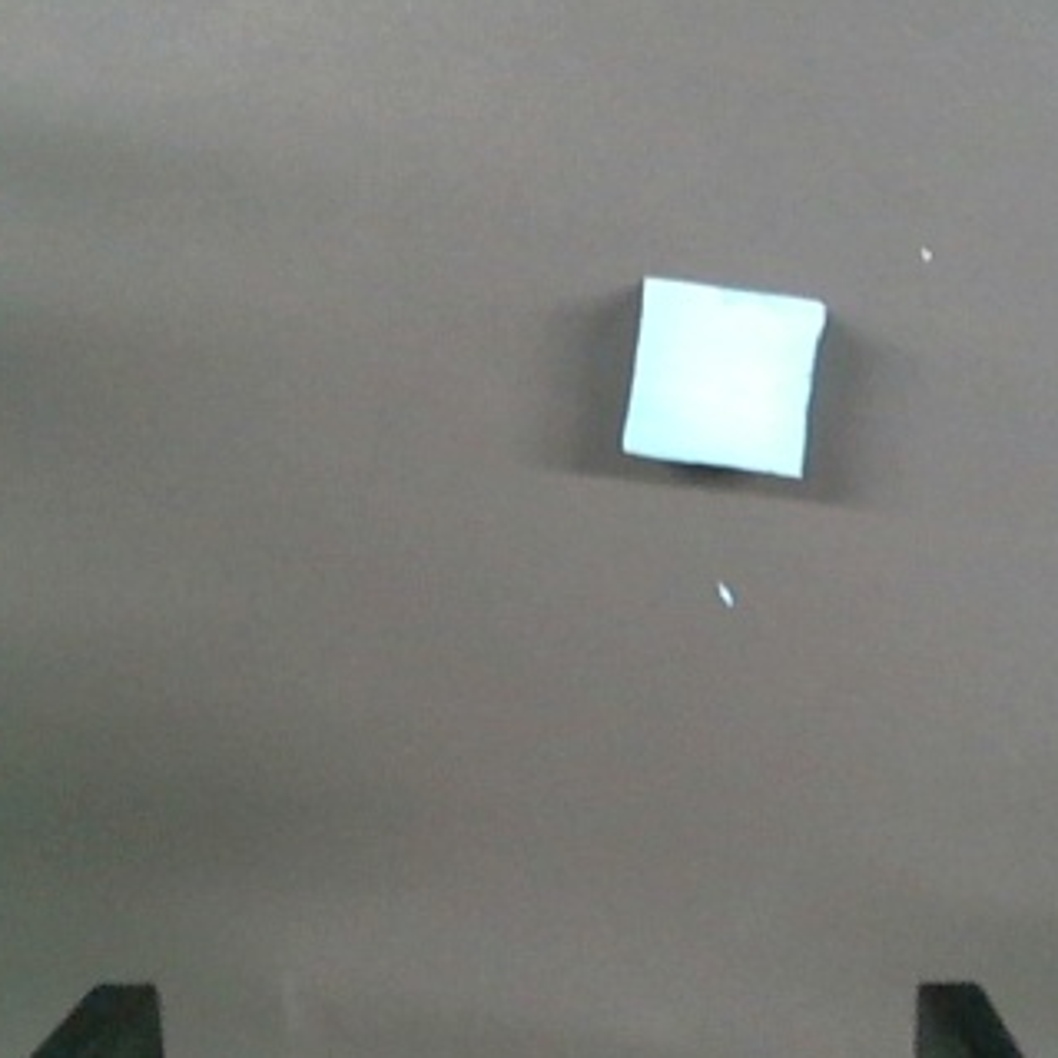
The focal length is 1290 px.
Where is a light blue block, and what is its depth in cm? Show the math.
Pixel: (727, 356)
Edges: (633, 365), (811, 390)
Size in the image = √((811 − 633)² + (390 − 365)²) = 180 px
Actual size ≈ 6.3 cm
Depth = focal length × actual size ÷ size in the image = 1290 × 6.3 ÷ 180 = 45.1 cm
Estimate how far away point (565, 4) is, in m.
0.46
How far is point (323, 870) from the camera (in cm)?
54.1
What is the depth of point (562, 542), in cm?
50.2
